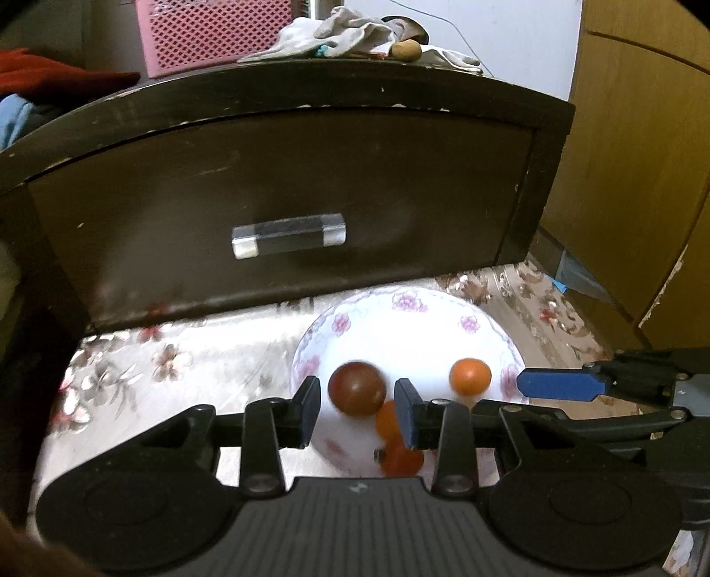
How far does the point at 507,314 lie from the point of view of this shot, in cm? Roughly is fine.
Maybe 31 cm.

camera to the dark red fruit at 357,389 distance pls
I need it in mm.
Close to 212 mm.

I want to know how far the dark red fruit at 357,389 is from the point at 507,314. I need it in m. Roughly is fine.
It's about 0.19 m.

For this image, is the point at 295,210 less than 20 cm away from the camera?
no

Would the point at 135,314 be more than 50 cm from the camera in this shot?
no

